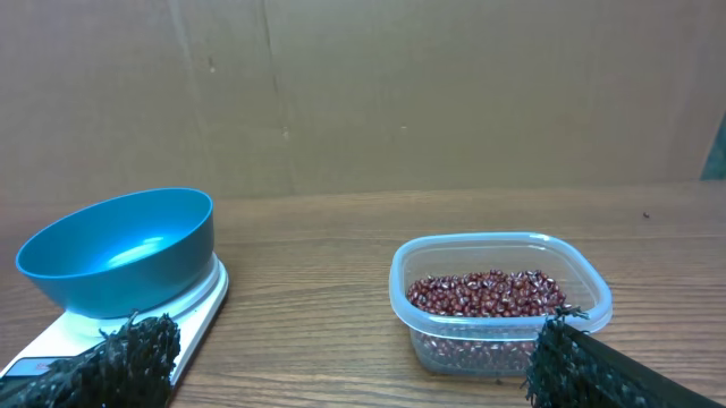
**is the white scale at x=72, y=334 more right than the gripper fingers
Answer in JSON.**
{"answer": false}

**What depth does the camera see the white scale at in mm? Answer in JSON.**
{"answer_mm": 337}

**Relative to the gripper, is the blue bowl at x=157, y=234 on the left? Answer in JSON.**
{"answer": true}

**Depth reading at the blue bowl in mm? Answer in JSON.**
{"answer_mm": 433}

